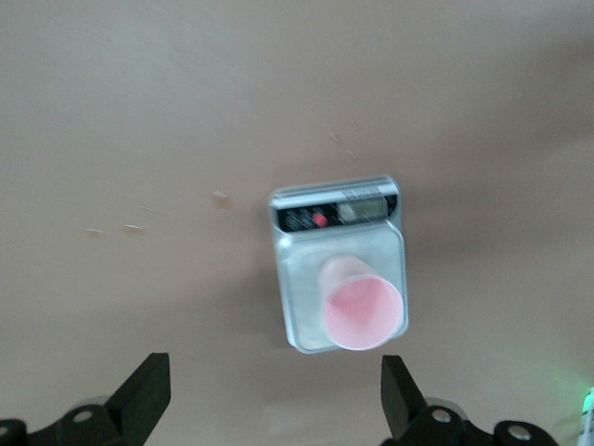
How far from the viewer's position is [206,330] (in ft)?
1.471

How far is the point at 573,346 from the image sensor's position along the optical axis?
0.522 metres

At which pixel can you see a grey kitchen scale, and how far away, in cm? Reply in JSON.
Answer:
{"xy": [297, 307], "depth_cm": 41.8}

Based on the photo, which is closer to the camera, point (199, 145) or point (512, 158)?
point (199, 145)

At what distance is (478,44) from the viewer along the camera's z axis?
388mm

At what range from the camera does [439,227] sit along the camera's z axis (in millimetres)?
445

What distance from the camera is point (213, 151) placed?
0.389 metres

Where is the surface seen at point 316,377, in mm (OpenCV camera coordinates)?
(22, 205, 487)

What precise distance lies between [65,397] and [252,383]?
9.29 inches

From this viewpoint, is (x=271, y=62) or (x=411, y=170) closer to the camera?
(x=271, y=62)

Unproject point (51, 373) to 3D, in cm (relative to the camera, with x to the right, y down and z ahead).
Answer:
(-30.7, 18.0, 44.0)

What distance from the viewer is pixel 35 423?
45.6cm

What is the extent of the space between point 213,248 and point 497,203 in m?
0.353

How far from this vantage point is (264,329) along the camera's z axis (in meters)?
0.457

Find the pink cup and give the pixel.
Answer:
(365, 312)

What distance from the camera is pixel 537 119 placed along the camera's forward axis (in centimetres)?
41.9

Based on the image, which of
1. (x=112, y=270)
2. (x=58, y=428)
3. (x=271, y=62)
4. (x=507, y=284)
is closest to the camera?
(x=58, y=428)

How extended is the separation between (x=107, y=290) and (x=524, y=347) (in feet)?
1.862

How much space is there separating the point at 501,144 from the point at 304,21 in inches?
10.45
